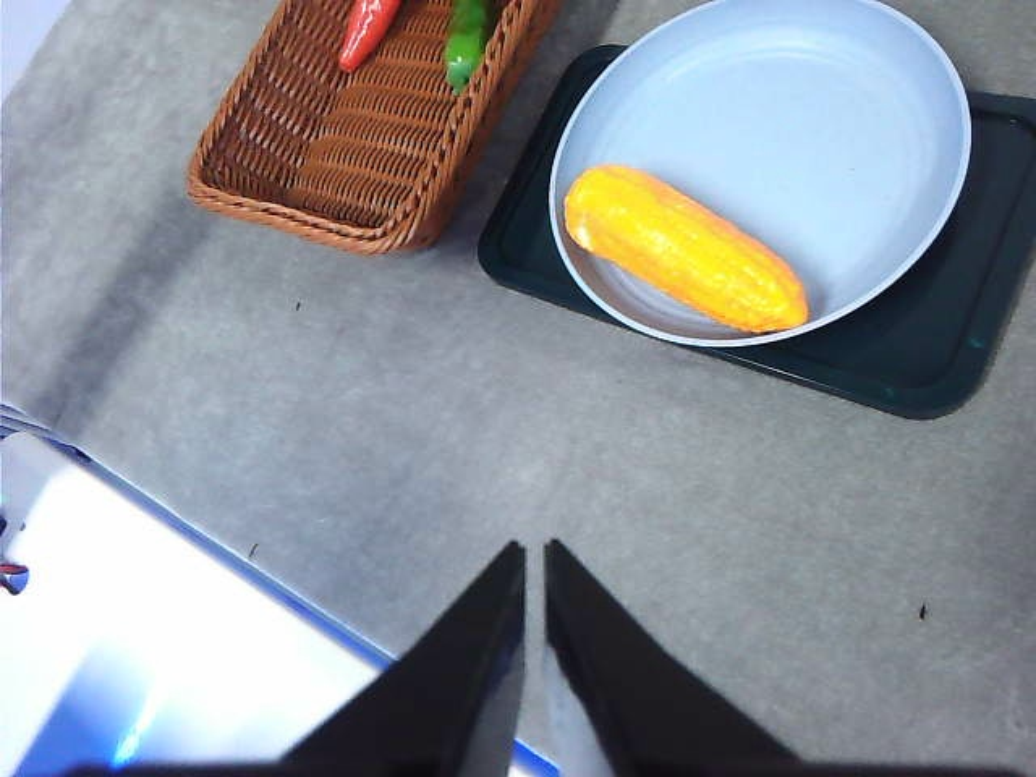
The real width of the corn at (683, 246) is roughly 44mm.
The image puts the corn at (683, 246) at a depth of 334mm.
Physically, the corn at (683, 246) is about 129mm in length.
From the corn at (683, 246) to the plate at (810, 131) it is 108mm.
